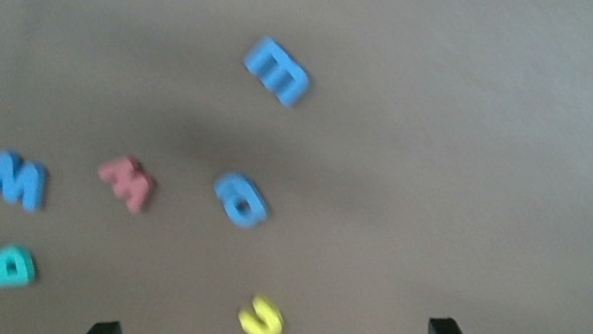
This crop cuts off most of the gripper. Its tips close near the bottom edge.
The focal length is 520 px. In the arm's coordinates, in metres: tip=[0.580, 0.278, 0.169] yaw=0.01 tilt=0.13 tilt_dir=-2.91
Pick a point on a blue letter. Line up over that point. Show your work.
Blue letter: at (268, 62)
Going straight down, the gripper lands at: (326, 191)
Error right in the picture ≈ -0.034 m
Error up in the picture ≈ 0.082 m
Picture right, in the arm's axes = (cos(yaw), sin(yaw)) = (cos(0.01), sin(0.01)) = (1.000, 0.010)
Picture up, in the arm's axes = (-sin(yaw), cos(yaw)) = (-0.010, 1.000)
Move = error right * picture right + error up * picture up = -0.034 * (1.000, 0.010) + 0.082 * (-0.010, 1.000) = (-0.035, 0.082) m
Target = tip + move = (0.580, 0.278) + (-0.035, 0.082) = (0.545, 0.360) m
Length of the move = sqrt((-0.035)^2 + 0.082^2) = 0.089 m
Lined up before the move (within 0.02 m)? 0.089 >= 0.02, so no
